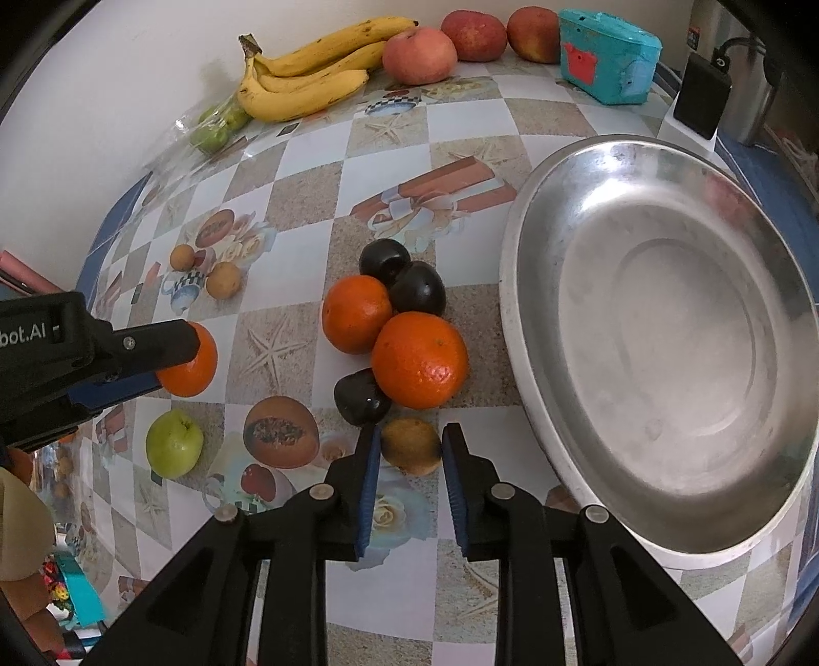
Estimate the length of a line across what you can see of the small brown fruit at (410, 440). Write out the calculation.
Physical span ≈ 2.5 cm
Edge pixels: (409, 416), (412, 475)
Span in pixels = √((412 − 409)² + (475 − 416)²) = 59 px
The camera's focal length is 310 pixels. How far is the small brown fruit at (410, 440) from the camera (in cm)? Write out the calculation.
Depth = focal length × physical span / span in pixels = 310 × 2.5 / 59 = 13.1 cm
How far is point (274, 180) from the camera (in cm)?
22.6
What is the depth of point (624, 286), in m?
0.135
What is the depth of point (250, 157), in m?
0.254
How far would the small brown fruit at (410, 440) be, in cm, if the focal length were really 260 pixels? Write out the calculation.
Depth = focal length × physical span / span in pixels = 260 × 2.5 / 59 = 11.0 cm
